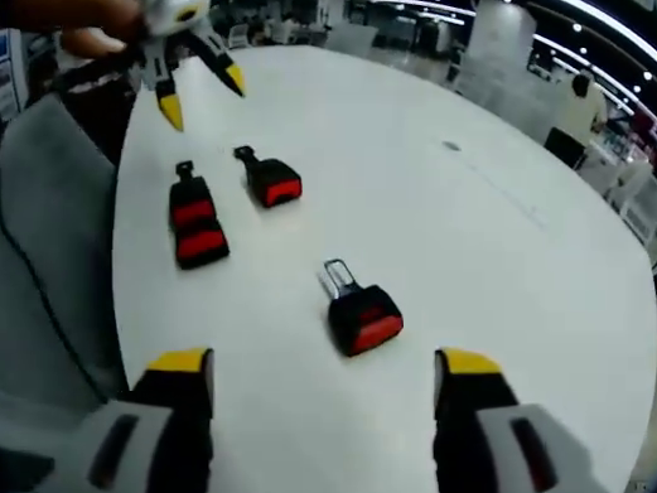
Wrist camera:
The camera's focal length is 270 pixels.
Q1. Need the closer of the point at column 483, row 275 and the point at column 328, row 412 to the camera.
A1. point at column 328, row 412

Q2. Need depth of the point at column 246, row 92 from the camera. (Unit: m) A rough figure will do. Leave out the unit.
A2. 0.64

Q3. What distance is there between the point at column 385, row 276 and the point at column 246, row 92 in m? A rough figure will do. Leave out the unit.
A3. 0.66

